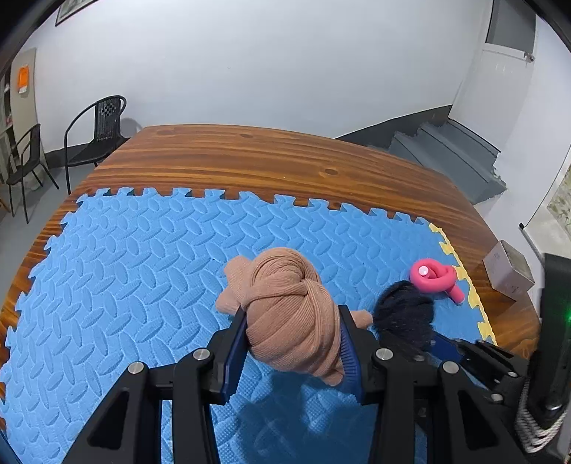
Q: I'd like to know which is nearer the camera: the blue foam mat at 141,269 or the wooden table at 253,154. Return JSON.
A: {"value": "blue foam mat"}
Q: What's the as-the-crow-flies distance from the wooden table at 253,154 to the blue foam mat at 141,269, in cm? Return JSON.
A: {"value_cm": 31.9}
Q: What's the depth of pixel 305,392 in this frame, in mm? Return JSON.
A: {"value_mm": 132}
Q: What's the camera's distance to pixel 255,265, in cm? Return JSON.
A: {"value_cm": 11.5}
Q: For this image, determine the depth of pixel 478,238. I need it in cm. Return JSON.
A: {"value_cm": 38.6}
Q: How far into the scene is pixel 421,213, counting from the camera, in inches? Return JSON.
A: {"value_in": 15.3}
